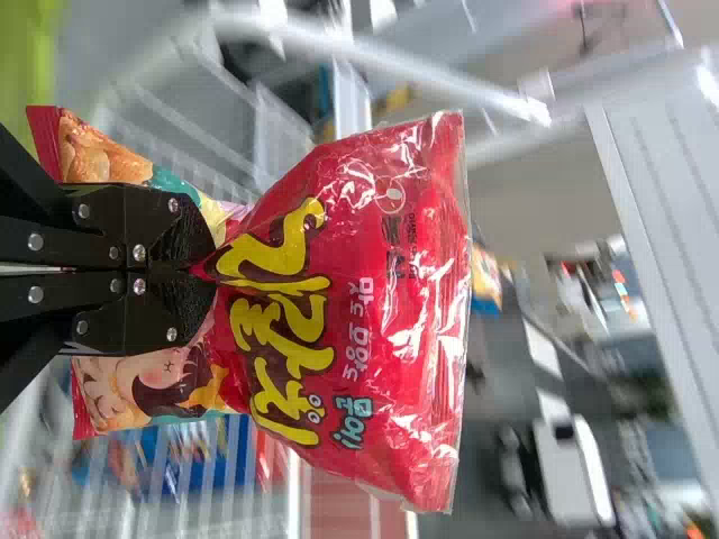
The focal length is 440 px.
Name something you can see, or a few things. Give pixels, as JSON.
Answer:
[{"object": "red bag", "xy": [348, 303]}]

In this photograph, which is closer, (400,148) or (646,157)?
(400,148)

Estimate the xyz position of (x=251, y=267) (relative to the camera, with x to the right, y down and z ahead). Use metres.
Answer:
(-0.039, 0.000, 0.152)

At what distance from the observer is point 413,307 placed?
0.158m

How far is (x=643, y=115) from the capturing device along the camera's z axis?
14.38 inches

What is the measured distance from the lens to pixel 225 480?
0.417 meters

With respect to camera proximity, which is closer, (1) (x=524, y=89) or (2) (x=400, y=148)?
(2) (x=400, y=148)

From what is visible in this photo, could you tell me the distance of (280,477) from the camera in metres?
0.431

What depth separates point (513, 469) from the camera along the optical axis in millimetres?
3693

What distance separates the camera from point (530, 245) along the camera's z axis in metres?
2.025

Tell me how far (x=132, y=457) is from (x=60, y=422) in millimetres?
88

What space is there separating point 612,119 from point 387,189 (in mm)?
318

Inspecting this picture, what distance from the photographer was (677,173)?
33.6 cm

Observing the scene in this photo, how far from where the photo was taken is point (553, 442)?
3.512 meters

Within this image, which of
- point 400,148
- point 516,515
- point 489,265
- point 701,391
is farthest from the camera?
point 516,515

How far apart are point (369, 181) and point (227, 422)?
35.4 centimetres

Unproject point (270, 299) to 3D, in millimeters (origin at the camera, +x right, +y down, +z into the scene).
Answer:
(-36, 12, 171)

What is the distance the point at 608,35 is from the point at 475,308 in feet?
3.468
